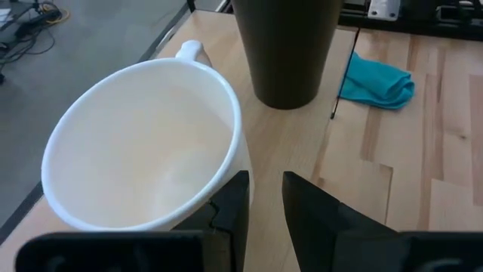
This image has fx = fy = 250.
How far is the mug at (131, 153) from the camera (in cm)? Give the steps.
Physical size ≈ 8.5 cm
Edges: (43, 189), (240, 110)
Size in pixels = sqrt((240 - 43)^2 + (189 - 110)^2) = 212 px
Distance = focal length * physical size / size in pixels = 250 * 8.5 / 212 = 10.0 cm
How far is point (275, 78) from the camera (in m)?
0.181
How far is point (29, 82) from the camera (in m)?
1.876
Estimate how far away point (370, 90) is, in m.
0.371
